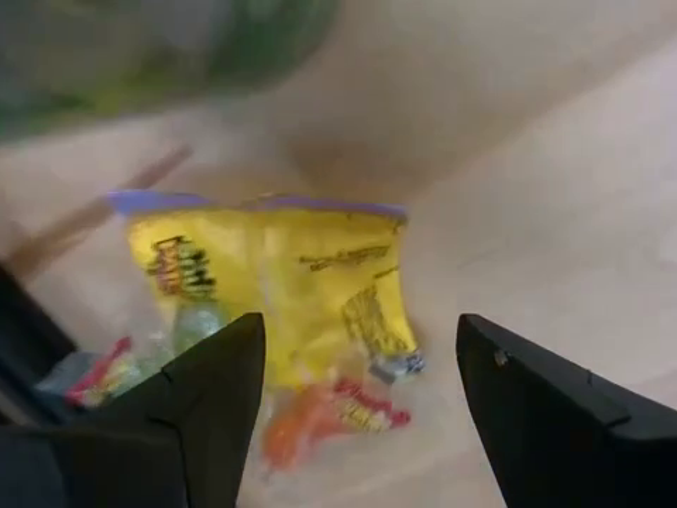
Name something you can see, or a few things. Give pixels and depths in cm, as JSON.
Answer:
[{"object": "yellow candy packet", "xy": [272, 288], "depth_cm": 12.8}]

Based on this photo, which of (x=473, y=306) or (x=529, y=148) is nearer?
(x=529, y=148)

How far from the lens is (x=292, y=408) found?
14.9 cm

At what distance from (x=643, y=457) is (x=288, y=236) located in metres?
0.09

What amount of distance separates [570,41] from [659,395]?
110 mm

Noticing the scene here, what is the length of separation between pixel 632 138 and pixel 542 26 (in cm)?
3.6

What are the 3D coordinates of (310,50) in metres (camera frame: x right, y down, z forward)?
(-0.007, -0.052, 0.116)

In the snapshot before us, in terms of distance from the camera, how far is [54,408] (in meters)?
0.15

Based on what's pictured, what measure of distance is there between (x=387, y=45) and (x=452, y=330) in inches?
3.32

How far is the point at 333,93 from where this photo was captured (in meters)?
0.12

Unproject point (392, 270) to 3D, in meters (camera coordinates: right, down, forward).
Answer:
(0.015, 0.005, 0.133)

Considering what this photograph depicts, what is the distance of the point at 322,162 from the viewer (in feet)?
0.42

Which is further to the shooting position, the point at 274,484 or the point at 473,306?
the point at 274,484

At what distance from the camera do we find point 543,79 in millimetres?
112

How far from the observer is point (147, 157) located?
5.20 inches

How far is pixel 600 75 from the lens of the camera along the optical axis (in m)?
0.11

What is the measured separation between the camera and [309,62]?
117mm

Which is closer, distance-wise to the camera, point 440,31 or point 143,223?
point 440,31
